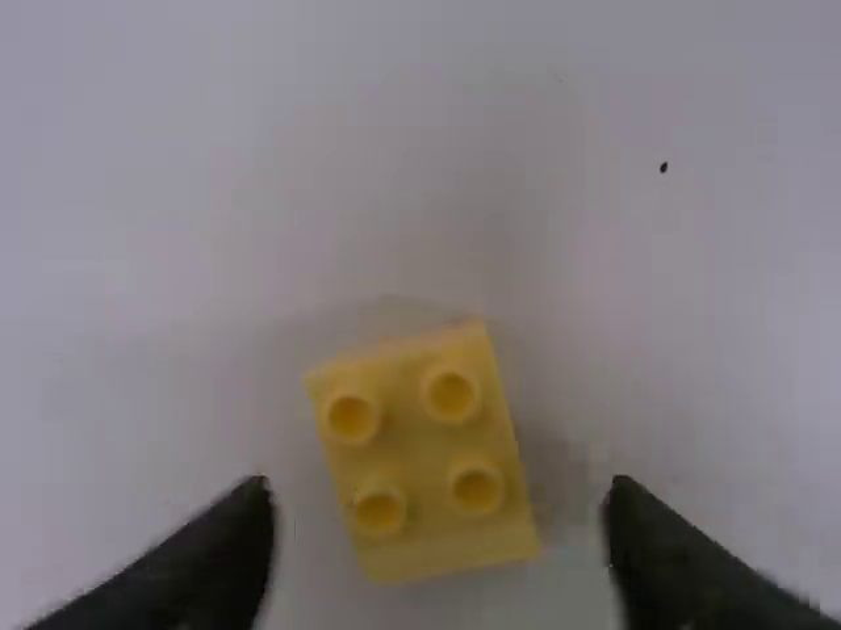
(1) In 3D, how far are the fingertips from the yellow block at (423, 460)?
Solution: 1.5 cm
